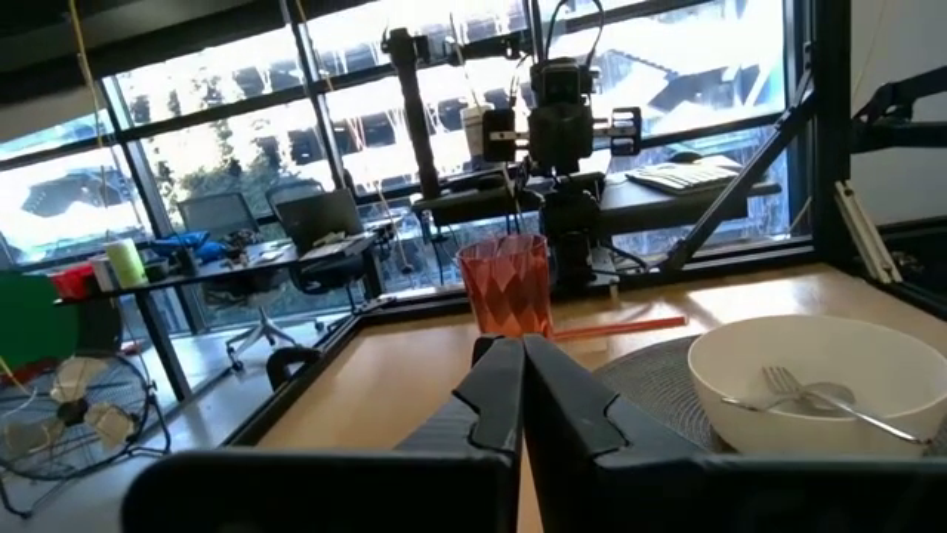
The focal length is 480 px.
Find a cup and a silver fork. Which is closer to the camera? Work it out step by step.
Cup: pixel (505, 264), depth ≈ 47.0 cm
Silver fork: pixel (784, 384), depth ≈ 41.1 cm
Comparison: 41.1 < 47.0
Answer: silver fork
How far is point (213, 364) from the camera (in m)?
3.293
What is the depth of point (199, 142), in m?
3.519
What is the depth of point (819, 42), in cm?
61.0
